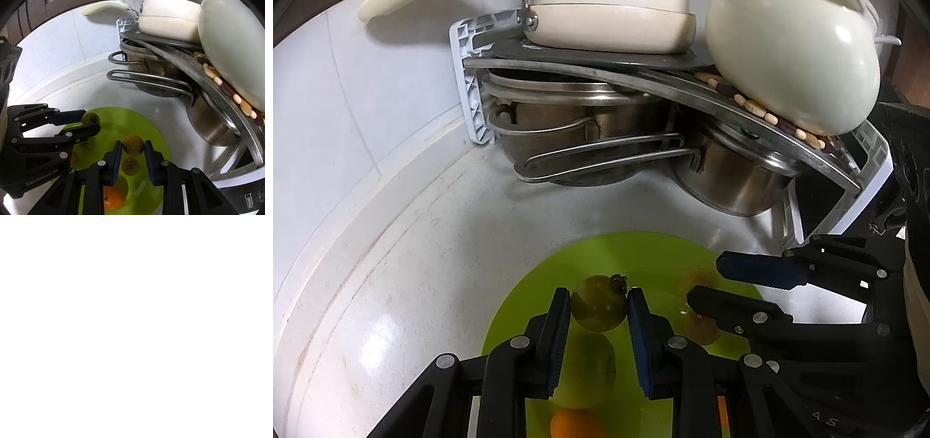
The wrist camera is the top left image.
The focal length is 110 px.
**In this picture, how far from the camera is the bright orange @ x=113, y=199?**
The bright orange @ x=113, y=199 appears at a camera distance of 90 millimeters.

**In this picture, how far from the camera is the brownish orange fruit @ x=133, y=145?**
The brownish orange fruit @ x=133, y=145 appears at a camera distance of 112 millimeters.

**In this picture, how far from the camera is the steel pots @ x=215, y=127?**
The steel pots @ x=215, y=127 appears at a camera distance of 130 millimeters.

